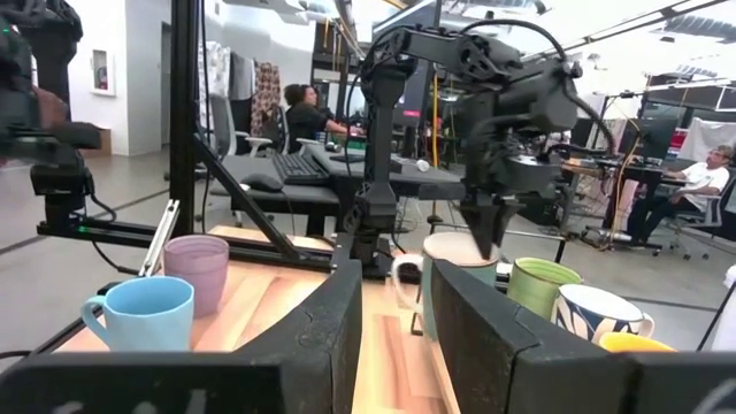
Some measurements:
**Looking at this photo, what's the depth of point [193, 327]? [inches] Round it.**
20 in.

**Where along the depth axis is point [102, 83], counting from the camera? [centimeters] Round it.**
437 cm.

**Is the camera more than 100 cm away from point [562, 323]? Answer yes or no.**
No.

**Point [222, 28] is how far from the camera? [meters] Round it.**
4.96 m.

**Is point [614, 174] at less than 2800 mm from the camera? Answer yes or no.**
No.

